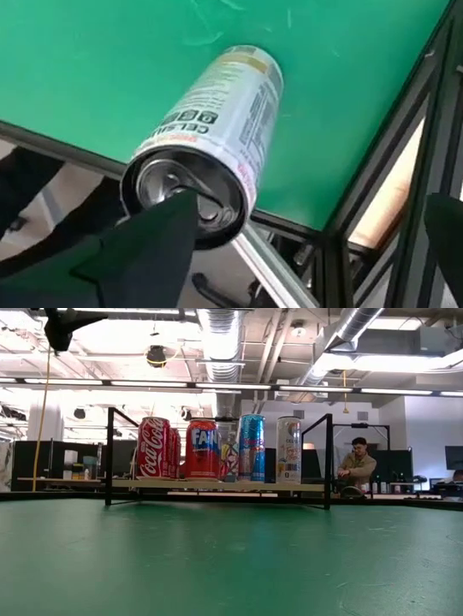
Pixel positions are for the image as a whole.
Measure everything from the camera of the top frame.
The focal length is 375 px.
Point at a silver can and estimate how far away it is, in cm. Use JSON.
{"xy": [208, 142], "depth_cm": 15.4}
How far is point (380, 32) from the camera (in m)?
0.26
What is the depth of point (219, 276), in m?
1.60
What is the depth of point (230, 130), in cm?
16.7
